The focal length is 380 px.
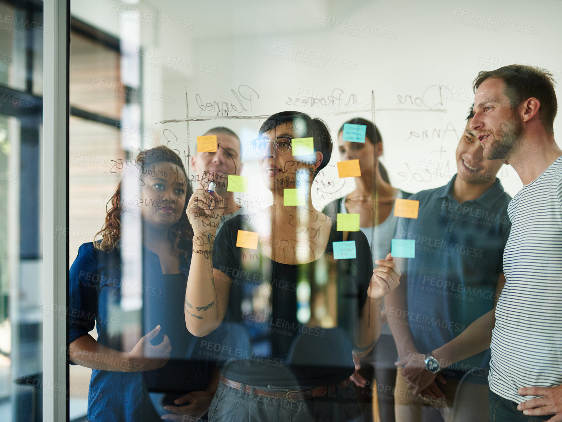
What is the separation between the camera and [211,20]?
172 centimetres

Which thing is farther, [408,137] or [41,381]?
[41,381]

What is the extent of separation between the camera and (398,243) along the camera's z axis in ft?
5.04

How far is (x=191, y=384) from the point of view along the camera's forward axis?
1.71 metres

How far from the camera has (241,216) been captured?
1.65m

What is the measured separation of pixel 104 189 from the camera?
180cm

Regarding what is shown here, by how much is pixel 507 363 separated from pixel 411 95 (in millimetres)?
1052

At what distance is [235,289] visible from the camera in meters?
1.62

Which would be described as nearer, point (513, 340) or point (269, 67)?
point (513, 340)

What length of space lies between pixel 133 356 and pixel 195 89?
4.05 feet

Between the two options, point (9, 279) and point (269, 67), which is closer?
point (269, 67)

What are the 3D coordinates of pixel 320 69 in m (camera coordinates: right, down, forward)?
(0.16, -0.59, 1.59)

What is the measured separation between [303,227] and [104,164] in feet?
3.24

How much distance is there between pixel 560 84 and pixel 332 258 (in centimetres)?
105

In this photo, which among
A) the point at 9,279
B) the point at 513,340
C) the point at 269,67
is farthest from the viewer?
the point at 9,279

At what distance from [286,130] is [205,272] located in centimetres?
69

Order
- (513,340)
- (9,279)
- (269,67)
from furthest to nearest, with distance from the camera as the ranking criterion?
(9,279)
(269,67)
(513,340)

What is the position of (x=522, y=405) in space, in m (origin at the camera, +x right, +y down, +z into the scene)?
(0.84, 0.68, 1.35)

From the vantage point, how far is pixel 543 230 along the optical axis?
4.33ft

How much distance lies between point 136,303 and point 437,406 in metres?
1.34

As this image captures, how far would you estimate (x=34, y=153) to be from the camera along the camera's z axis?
6.66ft

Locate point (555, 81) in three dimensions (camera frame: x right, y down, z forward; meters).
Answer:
(1.00, -0.47, 1.41)

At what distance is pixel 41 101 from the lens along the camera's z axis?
203cm
